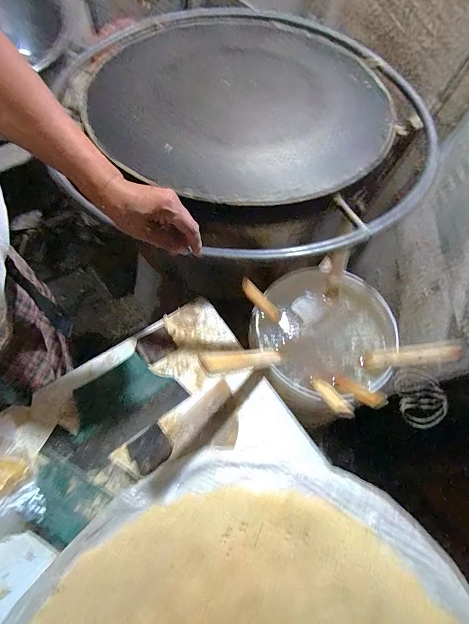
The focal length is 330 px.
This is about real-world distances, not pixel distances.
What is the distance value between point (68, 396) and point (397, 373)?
639mm

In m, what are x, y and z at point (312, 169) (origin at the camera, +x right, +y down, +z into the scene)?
(0.141, -0.257, 0.585)

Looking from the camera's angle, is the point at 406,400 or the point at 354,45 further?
the point at 354,45

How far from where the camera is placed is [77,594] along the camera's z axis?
42.7 centimetres

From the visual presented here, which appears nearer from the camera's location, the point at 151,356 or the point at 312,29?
the point at 151,356

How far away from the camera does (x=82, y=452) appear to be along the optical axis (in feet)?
1.755

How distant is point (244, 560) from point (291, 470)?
13.5cm

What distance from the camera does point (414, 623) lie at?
437 millimetres

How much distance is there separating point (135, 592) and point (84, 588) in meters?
0.067

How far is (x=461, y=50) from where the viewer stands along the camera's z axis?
2.483 feet

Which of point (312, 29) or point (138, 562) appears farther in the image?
point (312, 29)

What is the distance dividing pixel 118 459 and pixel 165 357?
182 millimetres

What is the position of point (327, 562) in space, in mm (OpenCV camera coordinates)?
(128, 347, 459)

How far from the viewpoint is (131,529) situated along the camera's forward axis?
18.30 inches

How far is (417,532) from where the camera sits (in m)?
0.494

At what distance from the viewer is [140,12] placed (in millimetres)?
1235

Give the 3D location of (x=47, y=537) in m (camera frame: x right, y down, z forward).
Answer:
(-0.275, 0.333, 0.484)

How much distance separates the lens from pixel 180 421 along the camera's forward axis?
0.563 m

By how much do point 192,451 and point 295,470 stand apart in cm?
16.5

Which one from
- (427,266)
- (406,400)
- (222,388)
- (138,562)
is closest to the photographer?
(138,562)

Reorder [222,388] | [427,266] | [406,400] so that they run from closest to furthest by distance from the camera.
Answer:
[222,388]
[406,400]
[427,266]

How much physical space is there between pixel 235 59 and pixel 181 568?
0.995m

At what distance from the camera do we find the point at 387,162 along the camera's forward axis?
0.942m
